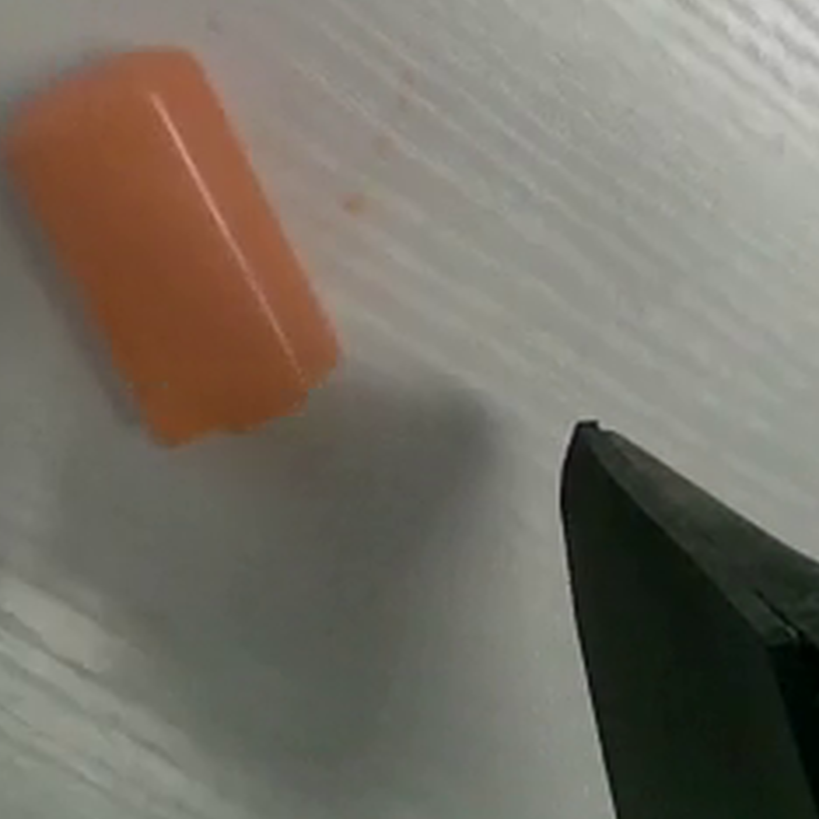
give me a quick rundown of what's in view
A short, glossy orange piece with a ragged end sits at the upper left on a pale, wood-grained surface. A dark gripper finger comes in from the lower right, and a soft shadow falls across the middle. There are a few small orange specks on the surface too.
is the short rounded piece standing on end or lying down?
lying on its side
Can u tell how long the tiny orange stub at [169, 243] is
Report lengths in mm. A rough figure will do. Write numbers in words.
forty-five millimetres
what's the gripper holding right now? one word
nothing
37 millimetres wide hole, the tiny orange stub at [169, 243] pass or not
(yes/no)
yes
